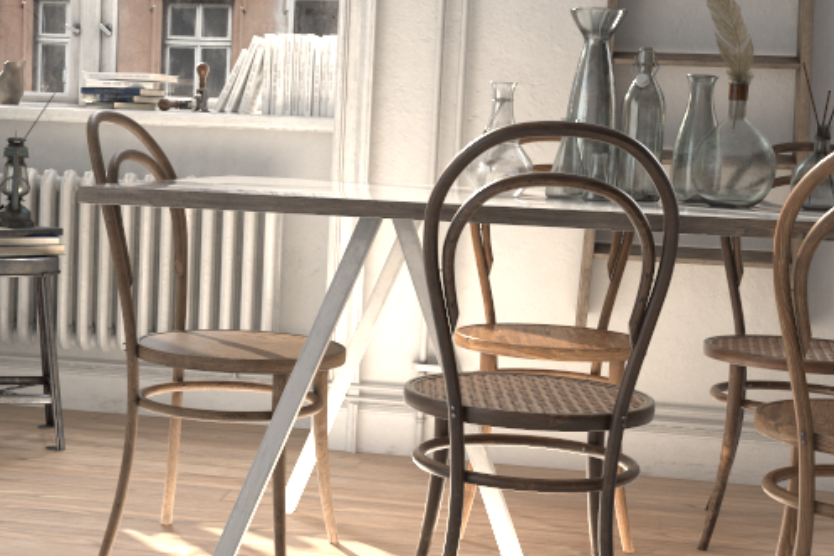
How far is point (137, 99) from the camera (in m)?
4.634
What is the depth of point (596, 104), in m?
3.014
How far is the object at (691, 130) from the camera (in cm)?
299.7
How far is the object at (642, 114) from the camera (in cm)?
294.7
